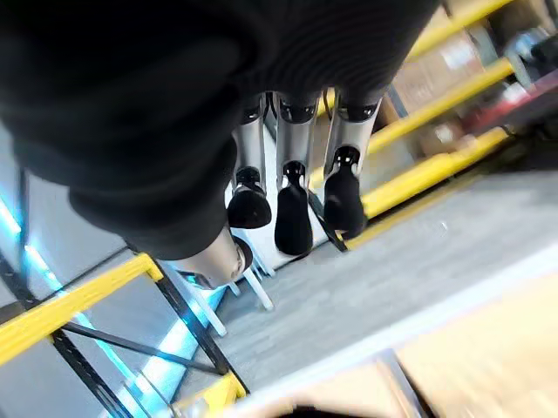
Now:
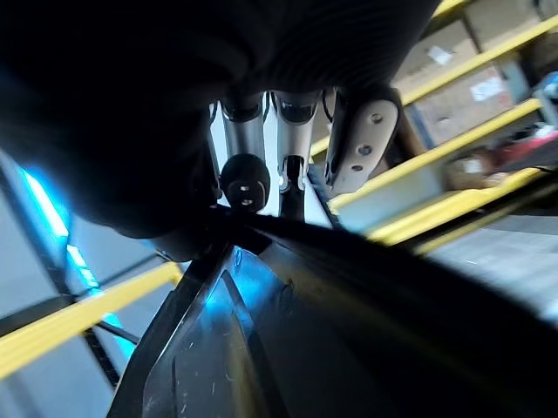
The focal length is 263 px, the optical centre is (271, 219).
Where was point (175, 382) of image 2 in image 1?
out of view
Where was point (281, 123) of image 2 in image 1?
on the gripper
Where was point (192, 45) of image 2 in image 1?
on the gripper
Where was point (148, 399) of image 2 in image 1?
out of view
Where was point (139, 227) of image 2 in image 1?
on the gripper
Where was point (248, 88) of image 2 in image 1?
on the gripper
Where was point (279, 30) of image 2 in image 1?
on the gripper
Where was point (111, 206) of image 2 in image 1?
on the gripper
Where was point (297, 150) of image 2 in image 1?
on the gripper
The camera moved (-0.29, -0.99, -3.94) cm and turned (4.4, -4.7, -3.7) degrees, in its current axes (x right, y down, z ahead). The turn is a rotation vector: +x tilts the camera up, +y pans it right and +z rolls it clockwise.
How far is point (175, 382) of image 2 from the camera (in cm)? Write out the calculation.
Match in image 1: out of view, so can't triangulate
Depth by eye ≈ 9.7 cm
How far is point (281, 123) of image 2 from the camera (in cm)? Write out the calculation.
Match in image 1: it moves with the camera, so can't triangulate
Depth by eye ≈ 11.4 cm
